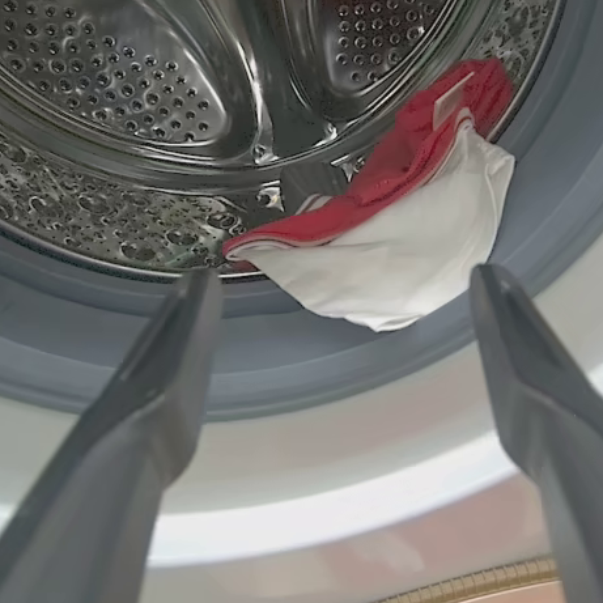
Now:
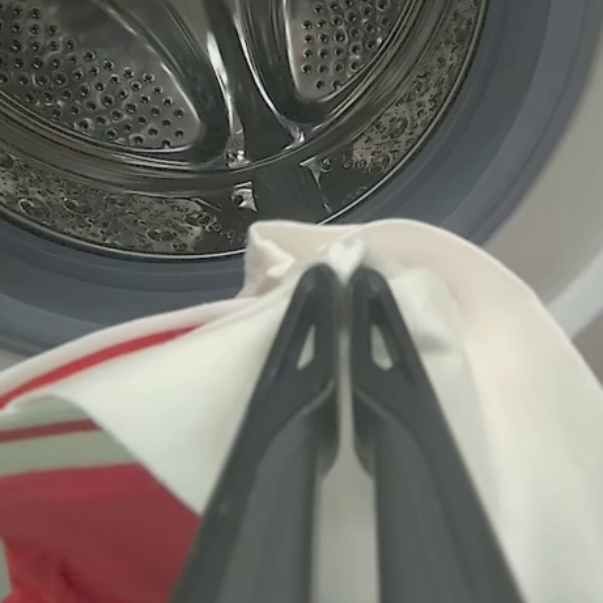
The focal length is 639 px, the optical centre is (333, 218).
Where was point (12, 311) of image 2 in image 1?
[0, 352]
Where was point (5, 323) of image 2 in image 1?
out of view
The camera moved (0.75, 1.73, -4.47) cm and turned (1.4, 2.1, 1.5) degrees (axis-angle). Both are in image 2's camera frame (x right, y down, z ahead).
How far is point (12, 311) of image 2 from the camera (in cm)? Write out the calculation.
Match in image 1: (0, 352)
Lens distortion: small
Without the rotation = (0, 352) rotated by (-1.4, -2.1, -1.5) degrees = (-28, 380)
Shift in y = 380 − 311 = 69 px
Pixels from centre = 380 − 218 = 162 px
Depth = (focal length × move down − pixels from centre × move ahead) / shift = (639 × 1.73 − 162 × (-4.47)) / 69 = (1105.47 − (-724.14)) / 69 = 1829.61 / 69 = 26.5 cm
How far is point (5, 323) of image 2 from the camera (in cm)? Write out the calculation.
Match in image 1: out of view, so can't triangulate
Depth by eye ≈ 26.8 cm
